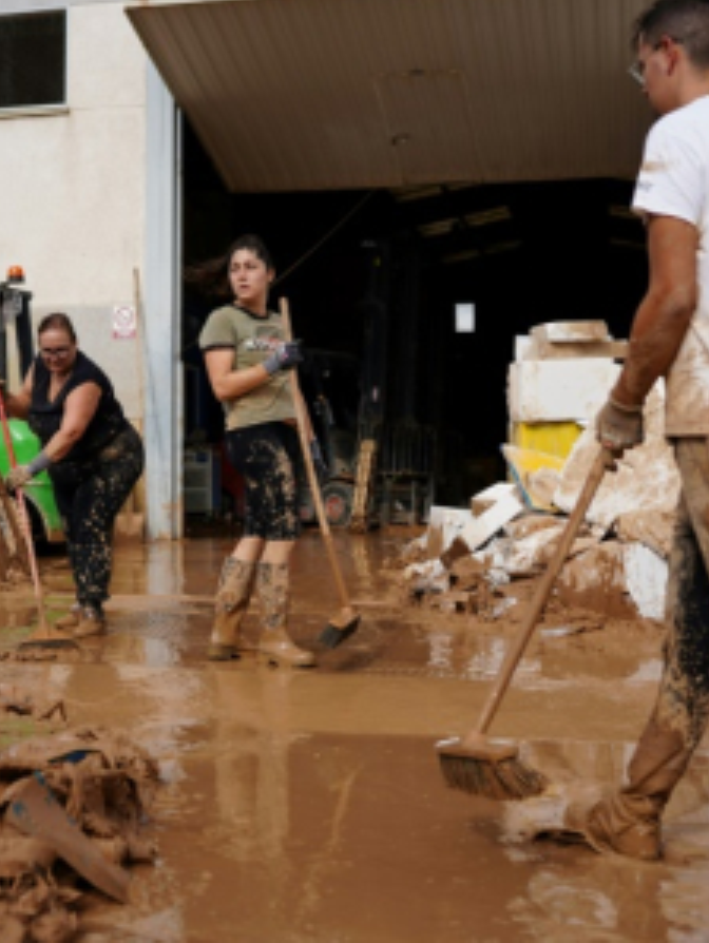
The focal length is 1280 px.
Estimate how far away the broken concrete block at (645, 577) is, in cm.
667.2
